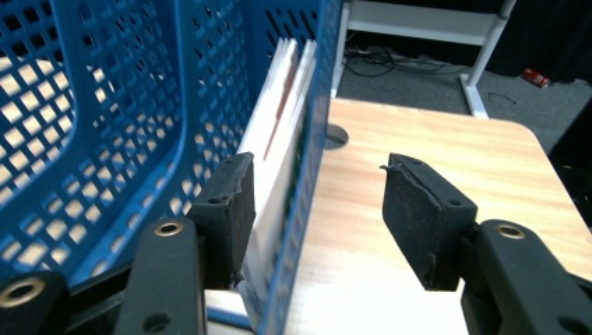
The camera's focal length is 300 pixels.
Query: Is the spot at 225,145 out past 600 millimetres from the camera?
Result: no
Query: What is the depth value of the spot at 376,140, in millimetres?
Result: approx. 353 millimetres
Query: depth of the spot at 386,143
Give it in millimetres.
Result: approx. 350 millimetres
